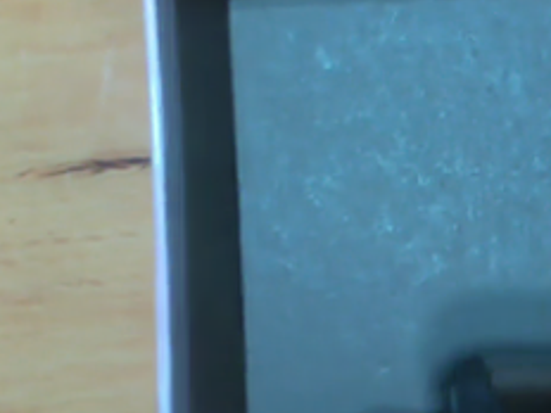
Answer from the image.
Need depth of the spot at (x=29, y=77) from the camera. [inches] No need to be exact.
About 11 in.
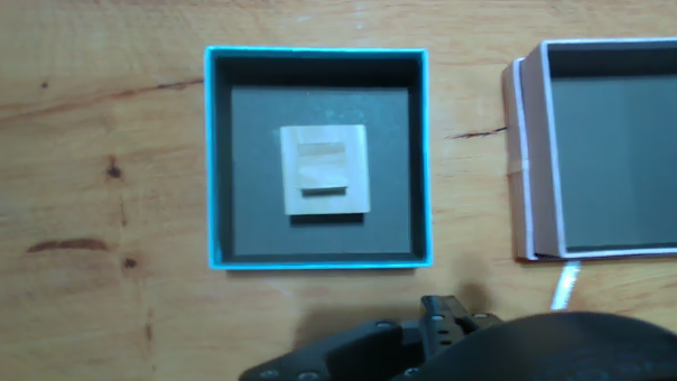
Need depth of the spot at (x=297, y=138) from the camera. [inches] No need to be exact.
About 13 in.
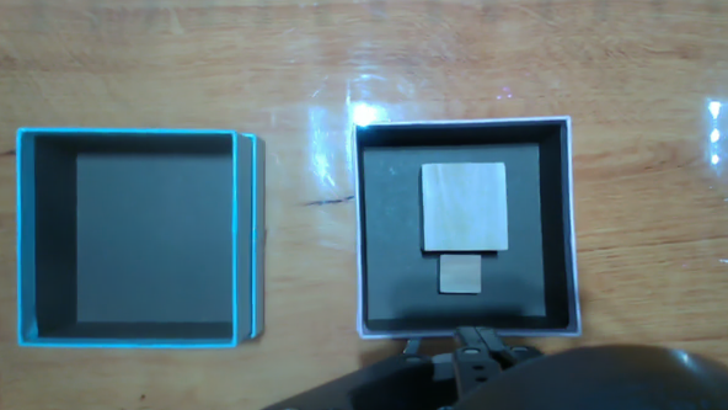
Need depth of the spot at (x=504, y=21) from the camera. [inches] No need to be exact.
About 18 in.
